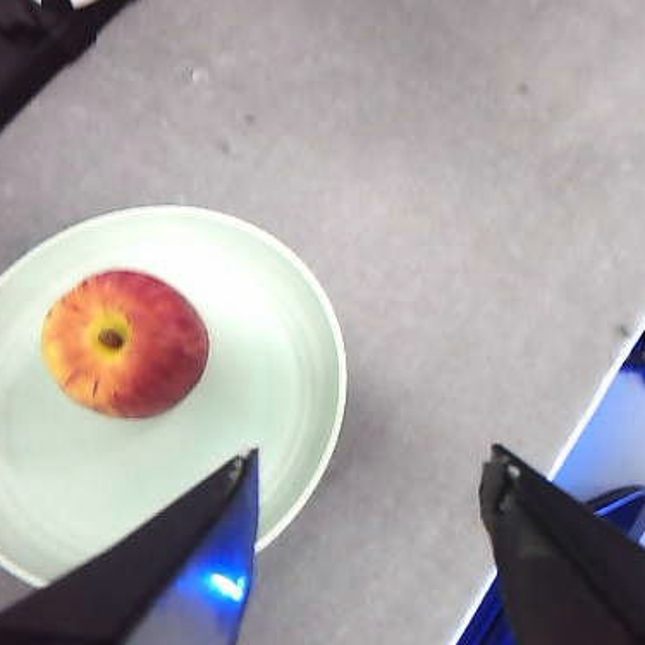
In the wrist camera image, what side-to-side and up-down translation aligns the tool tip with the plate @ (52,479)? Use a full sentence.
The gripper is lined up with the plate @ (52,479) once it moves 161 mm left and 143 mm down.
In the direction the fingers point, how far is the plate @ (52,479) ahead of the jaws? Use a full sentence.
The approach depth from the fingertips to the plate @ (52,479) is about 226 mm.
